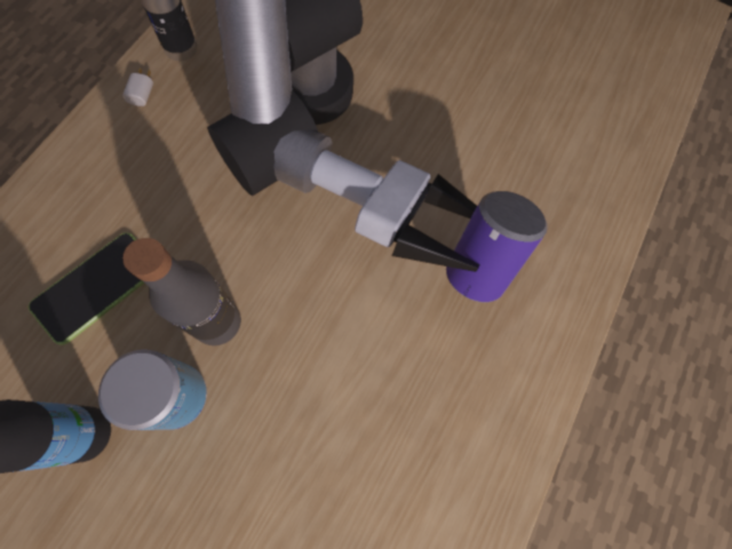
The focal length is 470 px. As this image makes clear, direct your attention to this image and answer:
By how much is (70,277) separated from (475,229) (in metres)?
0.481

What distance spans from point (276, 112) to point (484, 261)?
0.276 meters

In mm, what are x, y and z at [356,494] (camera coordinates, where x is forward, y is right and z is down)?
(528, -11, 245)

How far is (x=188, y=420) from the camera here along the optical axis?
1.701ft

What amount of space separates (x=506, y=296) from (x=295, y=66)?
38.2cm

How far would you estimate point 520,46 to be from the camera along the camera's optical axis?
2.426 ft

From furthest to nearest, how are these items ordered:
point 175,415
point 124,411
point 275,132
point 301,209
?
point 301,209 → point 275,132 → point 175,415 → point 124,411

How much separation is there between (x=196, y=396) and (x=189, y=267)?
6.35 inches

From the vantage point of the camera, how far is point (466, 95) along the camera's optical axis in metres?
0.704

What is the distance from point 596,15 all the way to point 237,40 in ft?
2.006

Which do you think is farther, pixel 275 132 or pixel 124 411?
pixel 275 132

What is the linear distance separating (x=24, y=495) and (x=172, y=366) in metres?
0.239

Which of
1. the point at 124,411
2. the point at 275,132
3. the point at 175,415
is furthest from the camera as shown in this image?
the point at 275,132

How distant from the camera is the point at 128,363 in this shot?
45.0 cm

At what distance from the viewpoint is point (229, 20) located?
467 mm

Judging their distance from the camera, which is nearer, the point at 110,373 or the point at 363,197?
the point at 110,373

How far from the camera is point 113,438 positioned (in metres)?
0.530

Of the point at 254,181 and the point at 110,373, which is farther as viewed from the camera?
the point at 254,181

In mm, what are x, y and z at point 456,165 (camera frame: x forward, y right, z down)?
(666, 128, -154)

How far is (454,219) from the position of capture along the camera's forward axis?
25.21 inches

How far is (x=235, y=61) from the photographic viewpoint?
487 mm

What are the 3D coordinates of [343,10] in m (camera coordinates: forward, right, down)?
(0.538, -0.025, -0.299)

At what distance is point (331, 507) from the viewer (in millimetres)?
523
